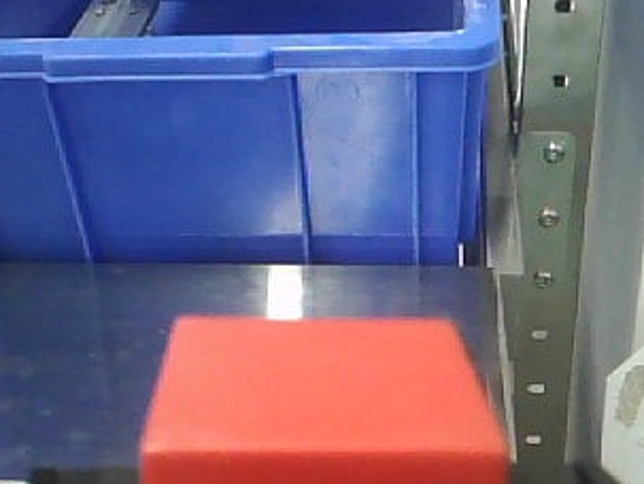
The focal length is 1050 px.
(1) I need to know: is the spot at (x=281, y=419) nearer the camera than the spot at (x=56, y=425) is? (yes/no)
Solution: Yes.
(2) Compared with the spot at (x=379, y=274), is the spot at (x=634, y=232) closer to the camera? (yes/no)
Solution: No.
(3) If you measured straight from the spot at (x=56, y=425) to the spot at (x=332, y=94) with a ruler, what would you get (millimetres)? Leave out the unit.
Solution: 215
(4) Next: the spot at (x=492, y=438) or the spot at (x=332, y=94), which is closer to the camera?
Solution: spot at (x=492, y=438)
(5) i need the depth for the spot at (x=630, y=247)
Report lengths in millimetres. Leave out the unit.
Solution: 846
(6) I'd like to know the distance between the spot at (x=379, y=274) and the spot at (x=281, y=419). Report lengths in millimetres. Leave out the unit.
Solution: 478
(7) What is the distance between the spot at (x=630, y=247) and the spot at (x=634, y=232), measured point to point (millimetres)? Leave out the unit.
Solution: 18
